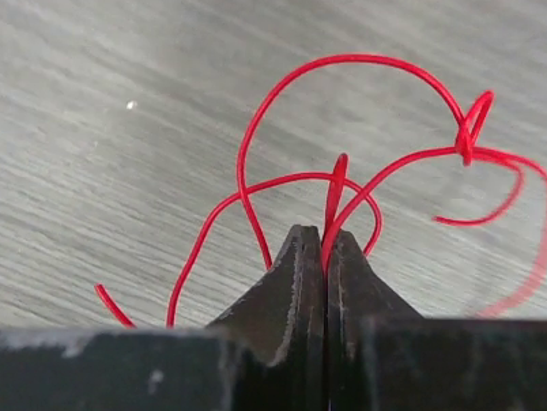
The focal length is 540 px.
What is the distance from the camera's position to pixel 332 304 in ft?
0.311

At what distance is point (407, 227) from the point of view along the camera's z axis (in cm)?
20.0

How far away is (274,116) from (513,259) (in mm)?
108

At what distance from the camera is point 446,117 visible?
19.0 cm

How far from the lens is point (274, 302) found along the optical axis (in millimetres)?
95

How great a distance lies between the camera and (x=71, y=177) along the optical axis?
7.79 inches

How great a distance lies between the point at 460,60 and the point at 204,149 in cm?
9.8

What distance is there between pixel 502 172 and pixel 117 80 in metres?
0.144

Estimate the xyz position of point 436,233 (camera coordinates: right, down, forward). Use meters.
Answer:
(0.062, 0.011, 0.200)

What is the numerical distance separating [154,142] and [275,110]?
0.145 ft

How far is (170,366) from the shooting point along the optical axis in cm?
3.4

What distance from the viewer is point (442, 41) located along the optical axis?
184 mm

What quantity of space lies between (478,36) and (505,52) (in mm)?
12

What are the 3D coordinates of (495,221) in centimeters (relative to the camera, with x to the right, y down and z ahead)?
(8.6, 0.6, 19.9)

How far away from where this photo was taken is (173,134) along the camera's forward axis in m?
0.194

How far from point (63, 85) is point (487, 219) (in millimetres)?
162

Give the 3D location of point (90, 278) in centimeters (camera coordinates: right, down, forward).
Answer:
(-6.7, 2.6, 20.6)

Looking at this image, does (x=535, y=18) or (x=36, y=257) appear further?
(x=36, y=257)

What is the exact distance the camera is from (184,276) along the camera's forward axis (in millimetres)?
205
